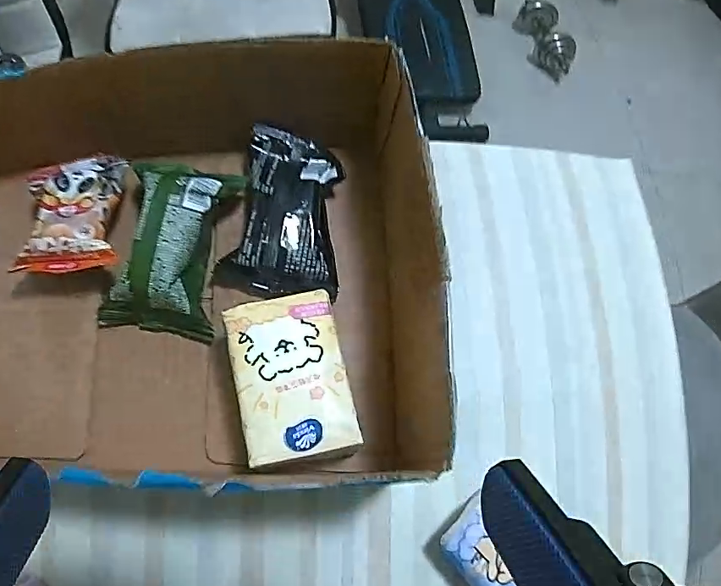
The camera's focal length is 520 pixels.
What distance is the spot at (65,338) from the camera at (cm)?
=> 32.0 centimetres
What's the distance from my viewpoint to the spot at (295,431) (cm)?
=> 27.0 centimetres
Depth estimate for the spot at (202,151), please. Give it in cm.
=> 37.5 centimetres
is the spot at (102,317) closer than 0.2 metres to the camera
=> no
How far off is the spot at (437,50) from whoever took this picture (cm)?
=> 124.6 centimetres
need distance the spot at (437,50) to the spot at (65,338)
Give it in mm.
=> 1210 millimetres
